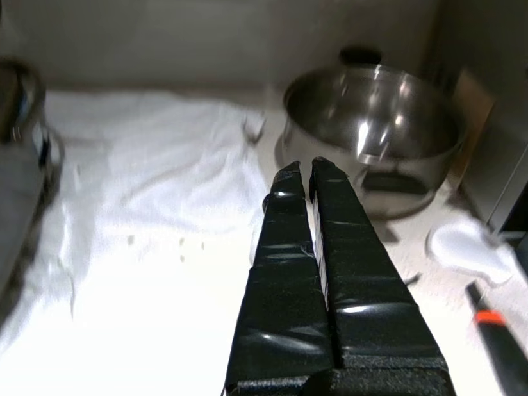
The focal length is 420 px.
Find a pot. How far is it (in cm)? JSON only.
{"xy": [373, 120], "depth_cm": 67.3}
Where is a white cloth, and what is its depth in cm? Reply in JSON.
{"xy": [114, 336], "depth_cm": 42.1}
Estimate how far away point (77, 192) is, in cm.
55.7
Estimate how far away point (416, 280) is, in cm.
50.8
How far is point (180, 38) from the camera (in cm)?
71.0
